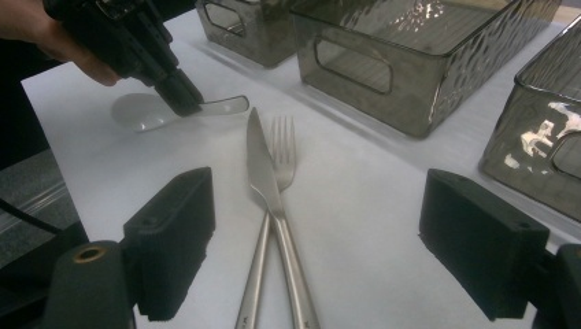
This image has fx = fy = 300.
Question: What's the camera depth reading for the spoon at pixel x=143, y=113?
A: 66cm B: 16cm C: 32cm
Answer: C: 32cm

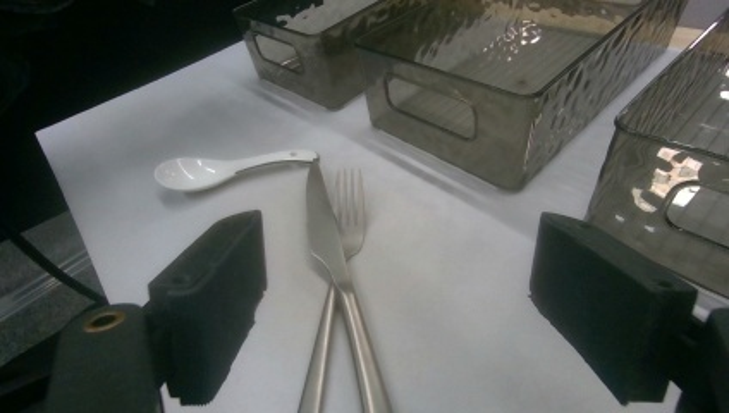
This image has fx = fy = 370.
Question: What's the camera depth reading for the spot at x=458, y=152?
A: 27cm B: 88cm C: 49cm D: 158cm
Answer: A: 27cm

